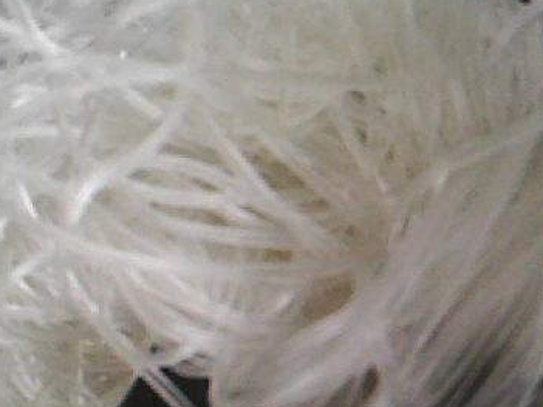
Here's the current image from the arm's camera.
the spot at <338, 249> z-depth:
10 cm
distance the spot at <509, 356> to the spot at <358, 180>:
3 cm
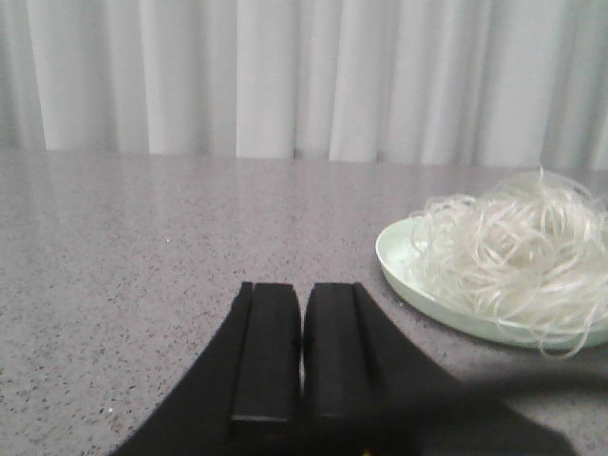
the spot at <363, 92> z-depth:
68 cm
distance the spot at <408, 408> to the spot at <83, 347>:
25 cm
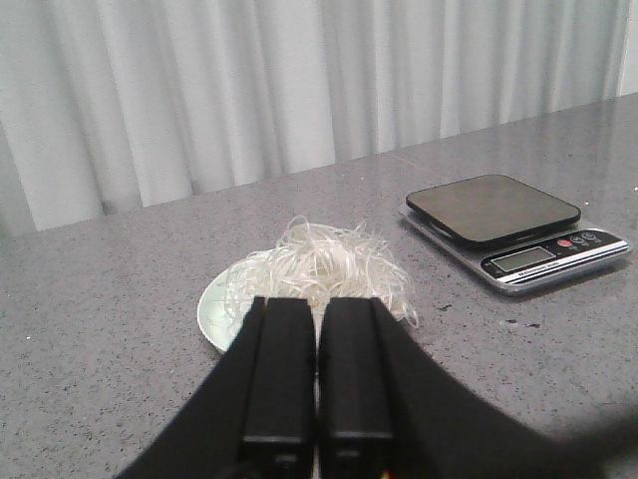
the spot at <327, 188> z-depth:
73 cm
distance the spot at <236, 317> to the spot at <325, 176>:
42 cm
